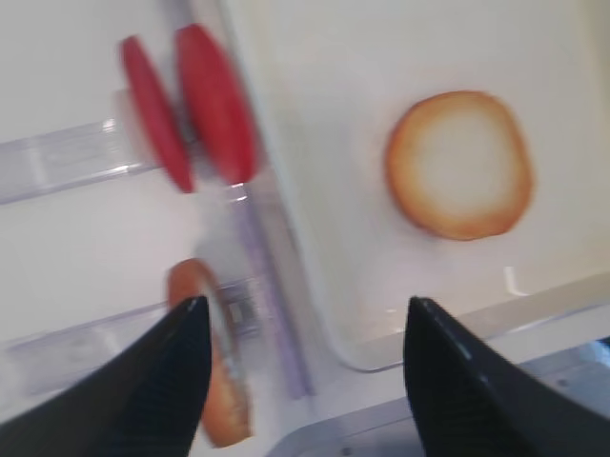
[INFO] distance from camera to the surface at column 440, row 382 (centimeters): 9.7
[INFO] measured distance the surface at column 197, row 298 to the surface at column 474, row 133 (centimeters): 25.3
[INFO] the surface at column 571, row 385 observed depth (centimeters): 33.6
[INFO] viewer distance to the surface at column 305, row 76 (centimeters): 29.5
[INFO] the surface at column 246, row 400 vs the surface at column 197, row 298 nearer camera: surface at column 197, row 298
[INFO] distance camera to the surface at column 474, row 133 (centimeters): 31.3
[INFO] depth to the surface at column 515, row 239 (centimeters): 32.3
